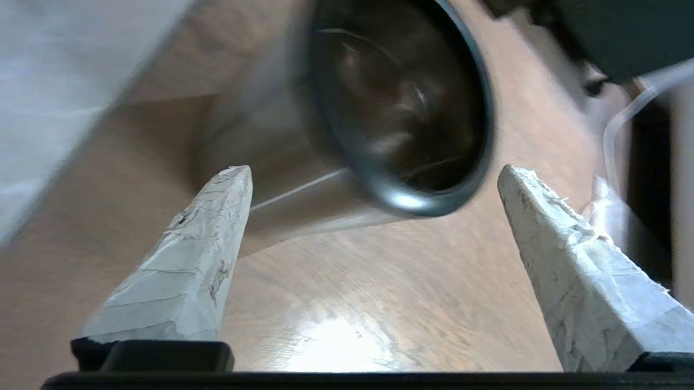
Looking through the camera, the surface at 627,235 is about 102 cm away.
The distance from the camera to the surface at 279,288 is 51 cm.
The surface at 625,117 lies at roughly 114 cm from the camera.
